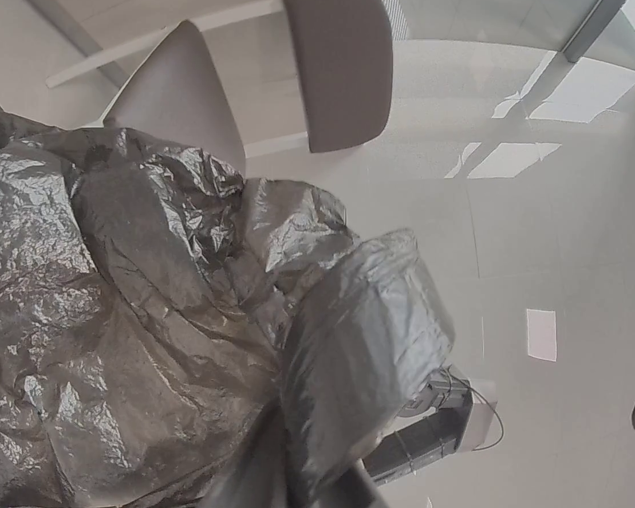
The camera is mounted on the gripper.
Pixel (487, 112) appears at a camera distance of 116.4 cm.
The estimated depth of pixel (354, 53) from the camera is 51.7 cm.
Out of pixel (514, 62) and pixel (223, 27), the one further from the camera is pixel (514, 62).
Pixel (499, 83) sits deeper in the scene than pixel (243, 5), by 74.7 cm.
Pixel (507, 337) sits 101.7 cm from the camera.
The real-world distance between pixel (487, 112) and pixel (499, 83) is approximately 20.8 cm.
